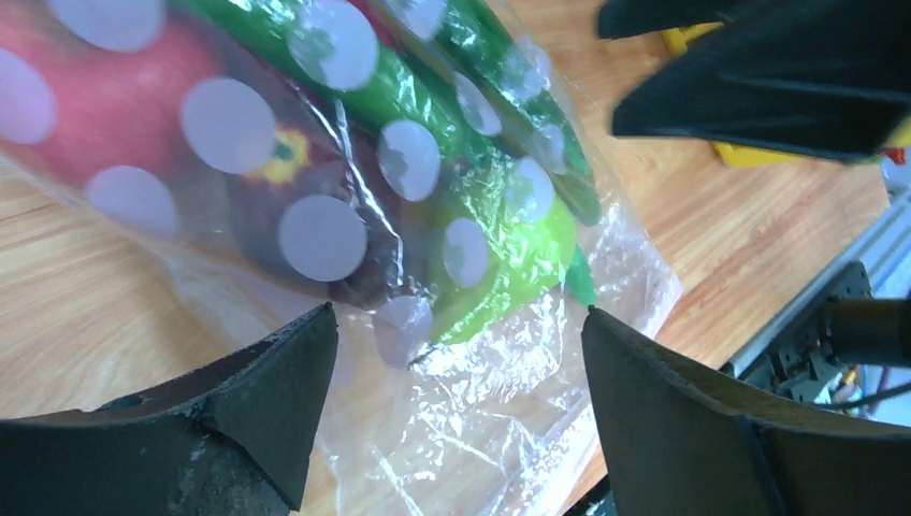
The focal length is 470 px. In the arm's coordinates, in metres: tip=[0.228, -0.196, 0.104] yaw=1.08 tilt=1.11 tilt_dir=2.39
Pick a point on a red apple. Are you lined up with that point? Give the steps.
Red apple: at (118, 90)
Where the gripper would land if it went straight down: (427, 319)
Offset right in the image ≈ -0.097 m
Offset up in the image ≈ 0.057 m
Image right, in the arm's axes = (cos(yaw), sin(yaw)) = (cos(1.08), sin(1.08)) = (0.471, 0.882)
Image up, in the arm's axes = (-sin(yaw), cos(yaw)) = (-0.882, 0.471)
Move = offset right * image right + offset up * image up = -0.097 * (0.471, 0.882) + 0.057 * (-0.882, 0.471) = (-0.096, -0.059) m
Goal = tip + move = (0.228, -0.196) + (-0.096, -0.059) = (0.132, -0.255) m
Length of the move = sqrt((-0.096)^2 + (-0.059)^2) = 0.113 m
Lined up (within 0.02 m)? 0.113 >= 0.02, so no
